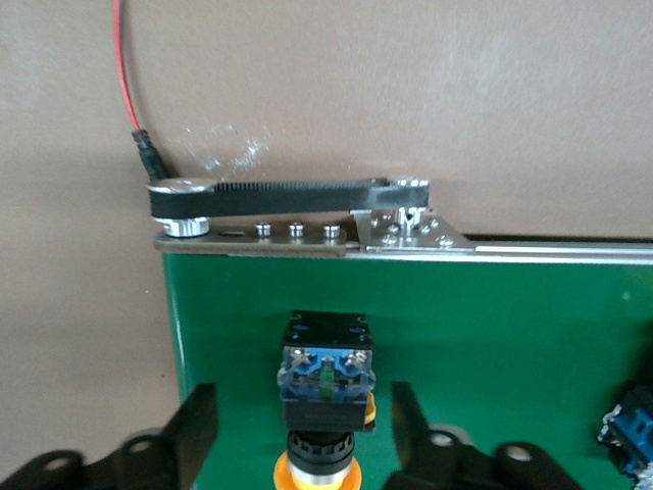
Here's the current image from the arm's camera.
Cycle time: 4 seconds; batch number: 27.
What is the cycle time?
The cycle time is 4 seconds.
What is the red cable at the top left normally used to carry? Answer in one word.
Electricity
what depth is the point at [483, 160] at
22.0 cm
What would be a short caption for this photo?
Gripper above a belt-driven green conveyor
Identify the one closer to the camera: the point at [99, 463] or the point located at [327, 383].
the point at [99, 463]
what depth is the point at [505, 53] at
20.3 cm
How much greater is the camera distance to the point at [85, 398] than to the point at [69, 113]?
5.7 cm
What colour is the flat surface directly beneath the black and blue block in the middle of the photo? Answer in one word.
Green
